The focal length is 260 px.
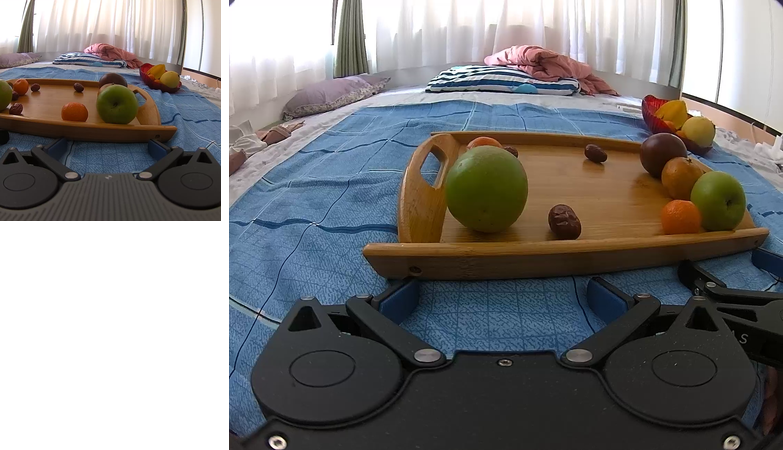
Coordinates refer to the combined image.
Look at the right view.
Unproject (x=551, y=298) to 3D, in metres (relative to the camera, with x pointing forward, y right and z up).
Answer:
(0.145, 0.028, -0.047)

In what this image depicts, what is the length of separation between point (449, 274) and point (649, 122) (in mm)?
603

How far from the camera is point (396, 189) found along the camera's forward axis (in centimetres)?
24.2

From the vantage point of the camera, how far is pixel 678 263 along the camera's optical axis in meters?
0.17

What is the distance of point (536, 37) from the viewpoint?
1371 mm

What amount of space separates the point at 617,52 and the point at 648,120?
133.2 centimetres

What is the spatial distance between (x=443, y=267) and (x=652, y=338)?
0.12 m

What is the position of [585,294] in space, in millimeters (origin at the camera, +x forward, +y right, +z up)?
(146, 49, -46)

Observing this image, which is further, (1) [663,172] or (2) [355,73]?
(2) [355,73]

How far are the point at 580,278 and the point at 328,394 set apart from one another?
14.8 cm

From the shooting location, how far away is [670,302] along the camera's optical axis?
13.4 cm

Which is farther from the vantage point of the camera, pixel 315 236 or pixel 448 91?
pixel 448 91

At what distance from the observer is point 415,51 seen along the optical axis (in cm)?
136.7

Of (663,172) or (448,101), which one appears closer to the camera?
(663,172)

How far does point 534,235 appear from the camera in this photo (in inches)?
7.43

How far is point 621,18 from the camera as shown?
1.24 meters

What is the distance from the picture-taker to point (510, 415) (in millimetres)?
41
